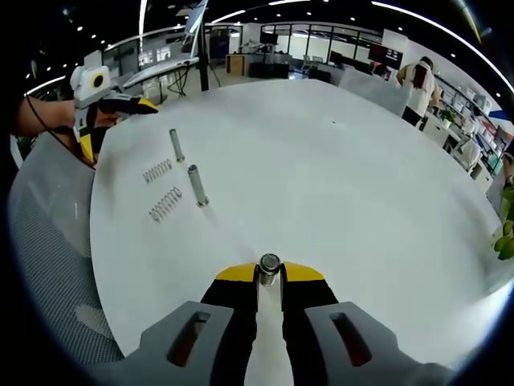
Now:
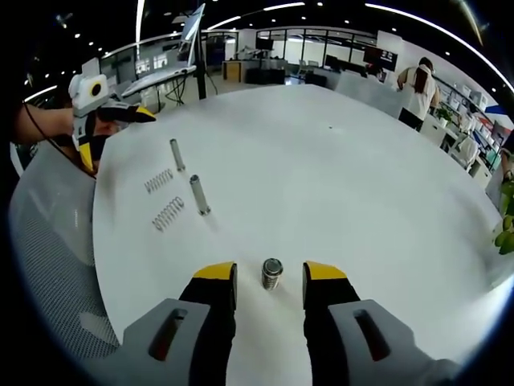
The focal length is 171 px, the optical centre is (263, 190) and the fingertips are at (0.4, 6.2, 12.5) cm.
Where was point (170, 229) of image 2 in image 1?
[167, 220]
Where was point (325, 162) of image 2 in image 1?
[327, 156]
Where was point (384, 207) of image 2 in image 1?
[386, 205]
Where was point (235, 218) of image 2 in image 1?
[234, 210]
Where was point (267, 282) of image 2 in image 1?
[264, 278]
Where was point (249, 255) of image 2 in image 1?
[247, 249]
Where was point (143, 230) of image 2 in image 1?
[140, 221]
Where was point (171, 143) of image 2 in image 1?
[170, 133]
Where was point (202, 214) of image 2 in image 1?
[200, 205]
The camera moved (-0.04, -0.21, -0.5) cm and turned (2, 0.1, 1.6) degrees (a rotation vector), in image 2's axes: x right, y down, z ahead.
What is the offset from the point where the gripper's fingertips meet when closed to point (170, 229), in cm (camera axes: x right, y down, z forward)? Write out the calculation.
In image 1: (167, 220)
Lens distortion: too large to triangulate
Depth ~ 19.1 cm
Right of the camera ~ -11.9 cm
Down from the camera ~ 4.9 cm
From the fingertips = (right, down, depth) - fingertips = (-11.9, 4.9, 19.1) - (0.4, 6.2, 12.5) = (-12.3, -1.3, 6.6) cm
Would the fingertips close on that exact spot? no
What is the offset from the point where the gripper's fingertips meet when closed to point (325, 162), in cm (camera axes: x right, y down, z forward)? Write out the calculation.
In image 1: (327, 156)
Lens distortion: small
Without the rotation = (327, 156) rotated by (-2, -0.1, -1.6) degrees = (325, 160)
Parallax in y = 160 - 162 = -2 px, too small to triangulate
Depth ~ 30.5 cm
Right of the camera ~ 11.7 cm
Down from the camera ~ -5.4 cm
From the fingertips = (right, down, depth) - fingertips = (11.7, -5.4, 30.5) - (0.4, 6.2, 12.5) = (11.3, -11.6, 18.0) cm
Would the fingertips close on that exact spot? no
